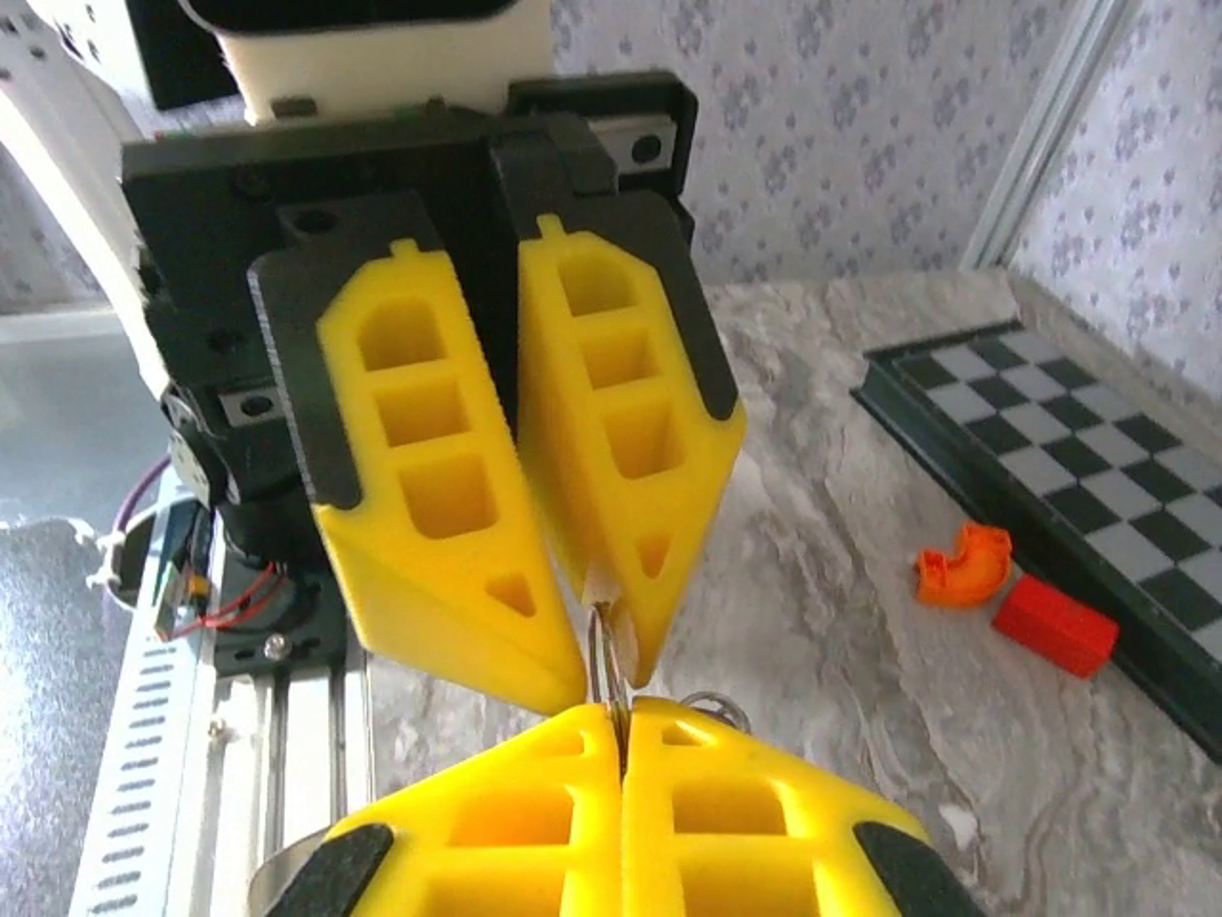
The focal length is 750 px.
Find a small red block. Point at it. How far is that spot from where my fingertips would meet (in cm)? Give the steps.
Where the fingertips would meet: pixel (622, 742), depth ~ 9.3 cm
Small red block: pixel (1054, 625), depth ~ 44.6 cm
Ahead = object depth - fingertip depth = 44.6 - 9.3 = 35.3 cm
Right of the fingertips ~ 26.5 cm
Down from the fingertips ~ 6.5 cm
Total distance = sqrt(ahead**2 + right**2 + down**2) = sqrt(35.3**2 + 26.5**2 + 6.5**2) = 44.6 cm
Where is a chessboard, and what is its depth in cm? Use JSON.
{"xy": [1110, 505], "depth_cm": 51.1}
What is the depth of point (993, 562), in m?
0.495
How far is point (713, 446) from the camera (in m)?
0.104
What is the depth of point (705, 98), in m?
0.676
